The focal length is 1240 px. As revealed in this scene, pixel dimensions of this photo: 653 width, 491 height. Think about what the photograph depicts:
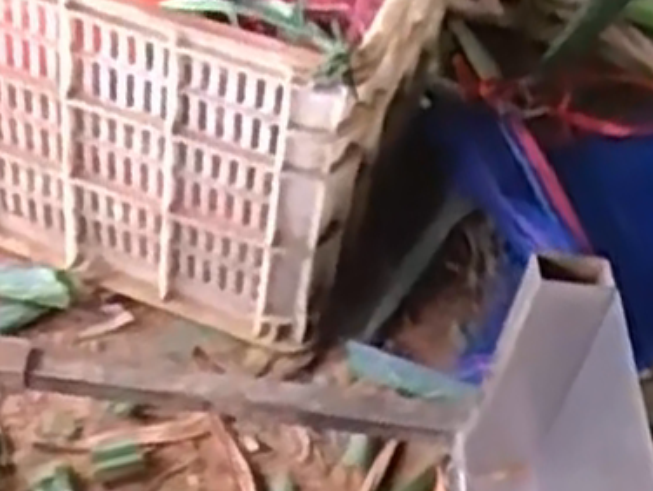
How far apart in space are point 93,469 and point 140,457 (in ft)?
0.114

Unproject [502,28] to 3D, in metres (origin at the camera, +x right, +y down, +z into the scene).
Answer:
(0.174, -0.214, 1.221)

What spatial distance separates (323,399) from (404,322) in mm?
274

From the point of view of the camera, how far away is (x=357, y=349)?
0.981 meters

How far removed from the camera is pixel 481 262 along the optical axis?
104.7 centimetres

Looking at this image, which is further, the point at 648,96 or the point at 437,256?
the point at 648,96

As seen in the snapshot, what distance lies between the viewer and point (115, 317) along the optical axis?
1.000m

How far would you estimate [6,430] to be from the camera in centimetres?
92.6

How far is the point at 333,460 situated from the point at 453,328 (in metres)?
0.154

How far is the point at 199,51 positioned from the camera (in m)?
0.804

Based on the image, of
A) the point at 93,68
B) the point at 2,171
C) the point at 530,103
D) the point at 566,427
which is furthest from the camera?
the point at 530,103

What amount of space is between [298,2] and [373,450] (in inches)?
15.36

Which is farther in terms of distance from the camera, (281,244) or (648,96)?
(648,96)

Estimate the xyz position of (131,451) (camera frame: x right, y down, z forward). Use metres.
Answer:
(-0.143, 0.151, 0.923)

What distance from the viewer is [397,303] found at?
1.014m

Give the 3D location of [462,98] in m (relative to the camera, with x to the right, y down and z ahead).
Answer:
(0.128, -0.139, 1.166)

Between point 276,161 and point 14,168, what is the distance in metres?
0.229

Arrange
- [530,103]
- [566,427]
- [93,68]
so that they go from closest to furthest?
[566,427]
[93,68]
[530,103]

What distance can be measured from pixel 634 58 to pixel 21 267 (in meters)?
0.633

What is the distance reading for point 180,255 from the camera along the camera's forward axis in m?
0.966

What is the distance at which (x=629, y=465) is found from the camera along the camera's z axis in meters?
0.685

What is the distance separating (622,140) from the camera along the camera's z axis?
117.6cm

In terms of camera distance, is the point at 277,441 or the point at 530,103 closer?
the point at 277,441
